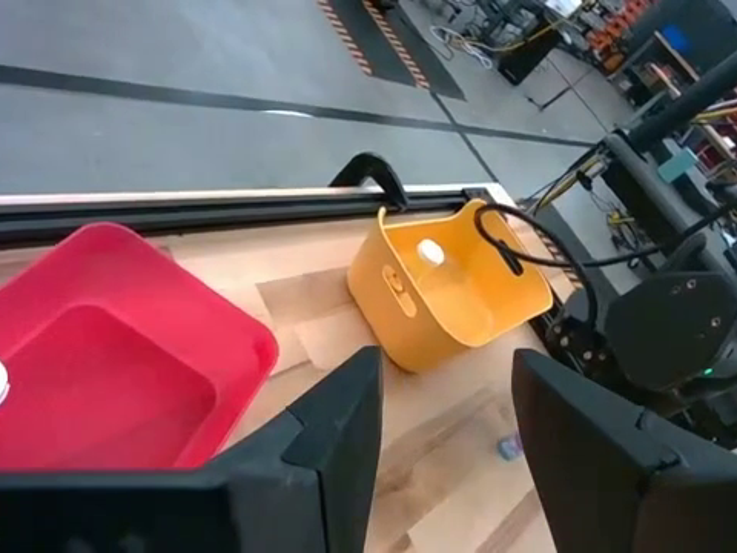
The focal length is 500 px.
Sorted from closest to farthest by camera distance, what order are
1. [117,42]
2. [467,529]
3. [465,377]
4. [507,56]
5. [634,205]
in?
[467,529], [465,377], [634,205], [117,42], [507,56]

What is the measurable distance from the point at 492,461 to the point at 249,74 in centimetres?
199.1

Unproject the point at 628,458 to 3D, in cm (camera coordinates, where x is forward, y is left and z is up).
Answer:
(5.9, -3.2, -2.3)

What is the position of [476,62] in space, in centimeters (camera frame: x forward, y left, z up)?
(397.7, -88.1, 173.4)

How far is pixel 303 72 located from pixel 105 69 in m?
0.918

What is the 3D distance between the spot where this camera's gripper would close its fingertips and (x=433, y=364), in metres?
0.321

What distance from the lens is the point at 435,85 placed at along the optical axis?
316.5 cm

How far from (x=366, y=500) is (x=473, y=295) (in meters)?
0.493

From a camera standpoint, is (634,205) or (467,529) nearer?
(467,529)

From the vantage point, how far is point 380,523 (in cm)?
34.4

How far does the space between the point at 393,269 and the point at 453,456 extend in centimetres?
16.8

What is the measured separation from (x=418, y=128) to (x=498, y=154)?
2.388 ft

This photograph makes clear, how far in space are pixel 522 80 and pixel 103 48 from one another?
11.885 ft

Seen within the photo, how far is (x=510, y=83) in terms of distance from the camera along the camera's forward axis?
4193 mm

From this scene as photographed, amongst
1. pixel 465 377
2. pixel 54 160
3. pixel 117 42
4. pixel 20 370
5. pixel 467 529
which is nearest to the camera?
pixel 20 370

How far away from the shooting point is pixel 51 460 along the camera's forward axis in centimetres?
26.3

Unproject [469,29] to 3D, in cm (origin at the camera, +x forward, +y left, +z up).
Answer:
(397.4, -81.8, 199.4)

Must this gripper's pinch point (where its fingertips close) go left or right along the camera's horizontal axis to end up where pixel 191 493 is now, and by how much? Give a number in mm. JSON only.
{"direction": "left", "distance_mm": 31}

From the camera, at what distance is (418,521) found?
14.21 inches

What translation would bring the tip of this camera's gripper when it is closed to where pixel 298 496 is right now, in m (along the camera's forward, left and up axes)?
(-0.058, 0.025, -0.002)

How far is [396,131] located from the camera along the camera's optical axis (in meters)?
2.509

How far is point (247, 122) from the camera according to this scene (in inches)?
73.83

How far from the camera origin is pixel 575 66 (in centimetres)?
504.9

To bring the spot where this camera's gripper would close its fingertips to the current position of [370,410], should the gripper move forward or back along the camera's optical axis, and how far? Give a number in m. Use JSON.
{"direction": "back", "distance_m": 0.023}

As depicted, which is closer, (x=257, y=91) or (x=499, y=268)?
(x=499, y=268)

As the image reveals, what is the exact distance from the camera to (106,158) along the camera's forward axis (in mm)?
1426

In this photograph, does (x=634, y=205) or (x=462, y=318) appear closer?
(x=462, y=318)
